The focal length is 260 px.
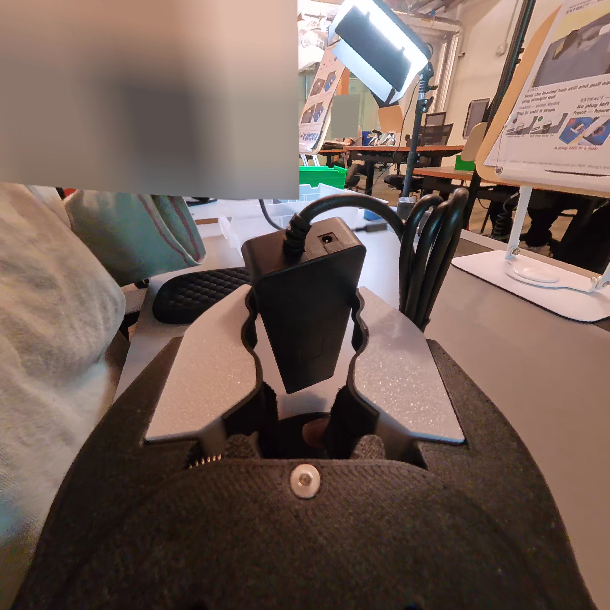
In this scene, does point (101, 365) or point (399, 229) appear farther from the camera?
point (101, 365)

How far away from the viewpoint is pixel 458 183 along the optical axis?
7.101 ft

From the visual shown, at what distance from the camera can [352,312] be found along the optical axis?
0.419ft

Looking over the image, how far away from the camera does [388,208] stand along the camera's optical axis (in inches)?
3.94

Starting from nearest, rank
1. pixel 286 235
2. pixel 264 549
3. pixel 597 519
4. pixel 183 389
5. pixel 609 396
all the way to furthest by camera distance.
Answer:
pixel 264 549
pixel 183 389
pixel 286 235
pixel 597 519
pixel 609 396

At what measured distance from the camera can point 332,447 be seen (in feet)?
0.619

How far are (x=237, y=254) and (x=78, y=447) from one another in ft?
1.351

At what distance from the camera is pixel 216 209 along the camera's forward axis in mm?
851

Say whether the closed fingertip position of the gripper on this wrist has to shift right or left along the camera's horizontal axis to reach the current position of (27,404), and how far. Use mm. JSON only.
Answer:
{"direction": "left", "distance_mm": 178}

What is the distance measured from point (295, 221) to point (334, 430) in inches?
6.55

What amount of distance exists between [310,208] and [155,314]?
32.6 cm

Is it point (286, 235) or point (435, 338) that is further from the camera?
point (435, 338)

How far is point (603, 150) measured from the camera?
31.7 centimetres

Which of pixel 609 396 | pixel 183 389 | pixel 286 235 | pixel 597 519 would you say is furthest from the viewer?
pixel 609 396

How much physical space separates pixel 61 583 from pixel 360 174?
518.8cm

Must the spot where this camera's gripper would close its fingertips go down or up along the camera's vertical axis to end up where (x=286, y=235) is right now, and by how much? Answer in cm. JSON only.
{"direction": "up", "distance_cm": 1.9}

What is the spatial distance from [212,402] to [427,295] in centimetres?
9.8

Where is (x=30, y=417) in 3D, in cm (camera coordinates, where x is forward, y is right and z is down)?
(16.4, -17.7, 7.2)

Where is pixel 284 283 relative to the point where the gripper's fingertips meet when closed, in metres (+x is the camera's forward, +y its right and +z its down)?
(-0.043, -0.008, 0.000)

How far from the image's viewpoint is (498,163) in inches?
17.02

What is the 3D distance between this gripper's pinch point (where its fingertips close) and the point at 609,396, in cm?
31.5

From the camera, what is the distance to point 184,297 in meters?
0.358

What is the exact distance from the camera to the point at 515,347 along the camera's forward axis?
0.298 m

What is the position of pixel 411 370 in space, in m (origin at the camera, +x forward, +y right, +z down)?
(0.079, 0.033, 0.020)

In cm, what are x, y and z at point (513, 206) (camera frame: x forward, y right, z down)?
(157.9, 128.5, -60.8)

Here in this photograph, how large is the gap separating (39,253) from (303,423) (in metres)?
0.246

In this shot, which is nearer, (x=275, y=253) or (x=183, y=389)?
(x=183, y=389)
